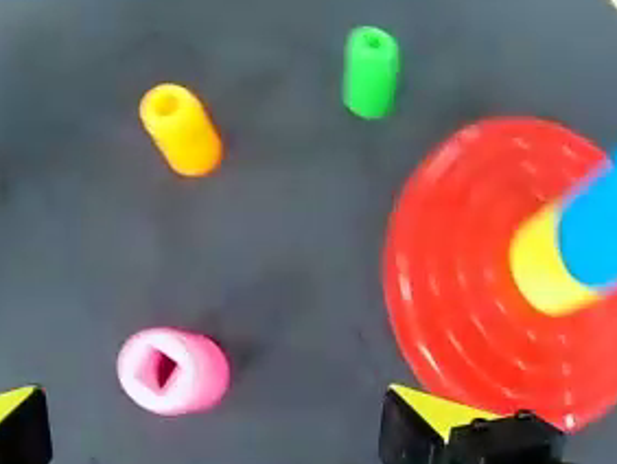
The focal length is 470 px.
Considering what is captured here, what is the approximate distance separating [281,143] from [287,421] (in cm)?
15.4

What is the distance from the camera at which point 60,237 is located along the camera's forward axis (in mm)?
256

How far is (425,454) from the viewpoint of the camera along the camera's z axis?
0.288 ft

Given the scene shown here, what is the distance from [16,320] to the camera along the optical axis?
243 millimetres

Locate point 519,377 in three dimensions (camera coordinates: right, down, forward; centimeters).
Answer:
(10.5, 6.9, 20.2)

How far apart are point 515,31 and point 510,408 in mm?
240

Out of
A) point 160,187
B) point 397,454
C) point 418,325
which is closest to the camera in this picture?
point 397,454

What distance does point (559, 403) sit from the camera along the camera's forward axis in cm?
19.7

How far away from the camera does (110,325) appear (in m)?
0.240

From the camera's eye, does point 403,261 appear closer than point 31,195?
Yes

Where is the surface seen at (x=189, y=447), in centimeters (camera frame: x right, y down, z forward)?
(-6.0, 11.5, 22.0)

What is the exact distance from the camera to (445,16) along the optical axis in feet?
0.935

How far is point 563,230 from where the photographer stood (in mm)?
172

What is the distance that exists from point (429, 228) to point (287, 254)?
0.249ft

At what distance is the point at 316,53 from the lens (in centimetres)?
28.1

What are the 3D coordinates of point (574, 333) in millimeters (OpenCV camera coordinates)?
(136, 50, 202)

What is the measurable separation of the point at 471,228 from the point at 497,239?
0.015 metres

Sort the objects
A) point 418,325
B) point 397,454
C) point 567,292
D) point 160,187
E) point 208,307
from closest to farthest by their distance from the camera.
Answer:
1. point 397,454
2. point 567,292
3. point 418,325
4. point 208,307
5. point 160,187

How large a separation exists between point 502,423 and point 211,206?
0.205 metres

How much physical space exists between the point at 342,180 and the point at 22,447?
0.208m

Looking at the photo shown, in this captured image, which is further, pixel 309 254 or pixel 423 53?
pixel 423 53

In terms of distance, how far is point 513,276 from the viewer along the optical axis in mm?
214

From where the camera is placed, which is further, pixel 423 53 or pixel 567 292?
pixel 423 53
